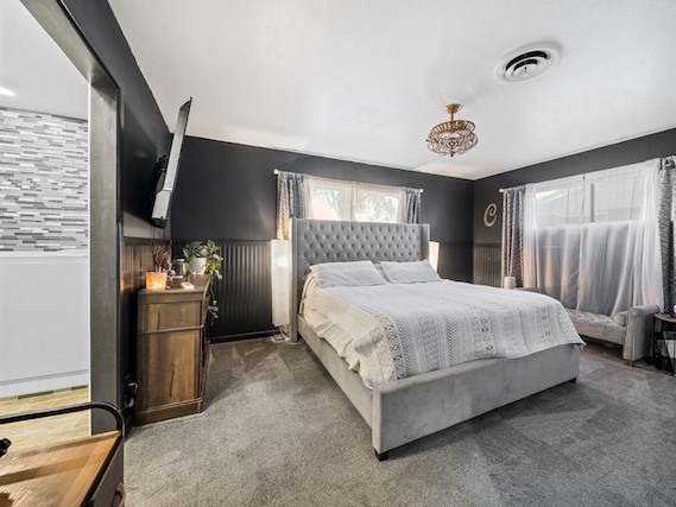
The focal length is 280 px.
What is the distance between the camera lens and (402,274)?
382cm

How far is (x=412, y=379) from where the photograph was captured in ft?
5.53

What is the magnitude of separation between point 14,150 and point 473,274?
6.21 metres

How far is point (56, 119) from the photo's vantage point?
2627 millimetres

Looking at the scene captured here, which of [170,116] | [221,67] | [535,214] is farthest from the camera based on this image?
[535,214]

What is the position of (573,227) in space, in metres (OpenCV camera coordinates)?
(3.33, -0.37, 3.82)

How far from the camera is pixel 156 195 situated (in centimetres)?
222

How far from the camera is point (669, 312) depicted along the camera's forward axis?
288cm

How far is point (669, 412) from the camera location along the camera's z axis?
1987 mm

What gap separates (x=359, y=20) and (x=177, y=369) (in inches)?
102

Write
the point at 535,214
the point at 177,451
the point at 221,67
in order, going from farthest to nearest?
1. the point at 535,214
2. the point at 221,67
3. the point at 177,451

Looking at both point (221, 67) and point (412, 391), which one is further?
point (221, 67)

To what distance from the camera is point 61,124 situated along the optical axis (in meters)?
2.64

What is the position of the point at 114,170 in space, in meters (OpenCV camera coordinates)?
(-1.32, -0.50, 1.77)

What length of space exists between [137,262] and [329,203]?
8.66ft

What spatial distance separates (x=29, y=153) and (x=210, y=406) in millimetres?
2621

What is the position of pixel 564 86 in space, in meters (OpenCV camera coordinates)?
(1.89, -1.39, 2.25)

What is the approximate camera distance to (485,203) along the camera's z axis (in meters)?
5.18

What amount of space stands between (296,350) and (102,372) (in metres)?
1.89

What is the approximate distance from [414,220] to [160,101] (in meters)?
3.66

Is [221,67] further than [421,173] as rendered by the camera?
No

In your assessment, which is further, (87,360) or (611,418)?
(87,360)

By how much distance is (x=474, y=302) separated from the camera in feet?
7.51
